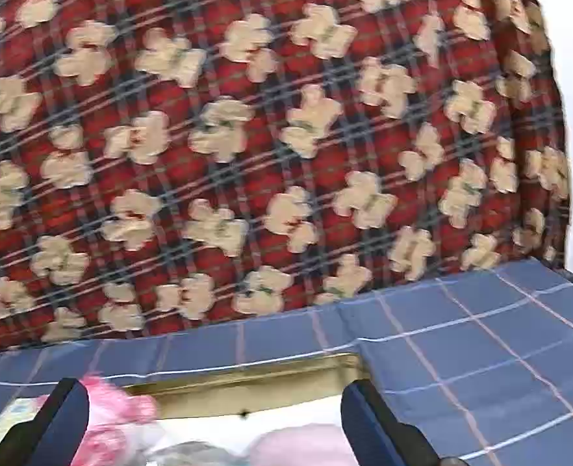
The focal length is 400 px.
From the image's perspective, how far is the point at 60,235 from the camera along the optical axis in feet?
1.403

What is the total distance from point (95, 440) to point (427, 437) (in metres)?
0.229

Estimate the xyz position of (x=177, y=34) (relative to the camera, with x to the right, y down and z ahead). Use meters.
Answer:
(-0.114, -0.229, 0.403)

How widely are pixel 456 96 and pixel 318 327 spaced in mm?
346

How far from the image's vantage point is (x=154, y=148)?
0.427 meters

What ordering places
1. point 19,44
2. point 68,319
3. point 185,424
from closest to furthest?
point 185,424, point 19,44, point 68,319

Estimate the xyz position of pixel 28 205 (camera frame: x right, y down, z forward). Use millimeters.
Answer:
(-306, -41, 407)

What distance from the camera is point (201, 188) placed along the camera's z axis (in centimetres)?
45.3

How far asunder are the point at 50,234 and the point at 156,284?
149 millimetres

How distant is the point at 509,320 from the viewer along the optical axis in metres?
0.387

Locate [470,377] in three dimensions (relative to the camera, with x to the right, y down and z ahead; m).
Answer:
(0.169, 0.121, 0.313)

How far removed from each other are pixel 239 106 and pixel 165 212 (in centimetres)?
15.0

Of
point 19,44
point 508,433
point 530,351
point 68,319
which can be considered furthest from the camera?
point 68,319

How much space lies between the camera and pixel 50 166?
1.320ft

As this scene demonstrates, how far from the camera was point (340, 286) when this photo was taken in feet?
1.684

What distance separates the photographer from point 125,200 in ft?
1.426

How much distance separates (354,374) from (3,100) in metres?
0.473

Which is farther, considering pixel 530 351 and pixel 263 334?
pixel 263 334

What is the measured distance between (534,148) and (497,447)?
0.410 m

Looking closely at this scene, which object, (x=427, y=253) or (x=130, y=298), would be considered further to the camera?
(x=427, y=253)

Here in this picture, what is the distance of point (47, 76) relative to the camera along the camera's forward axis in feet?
1.223

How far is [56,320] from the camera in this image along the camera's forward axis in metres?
0.459

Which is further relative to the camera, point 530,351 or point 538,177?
point 538,177
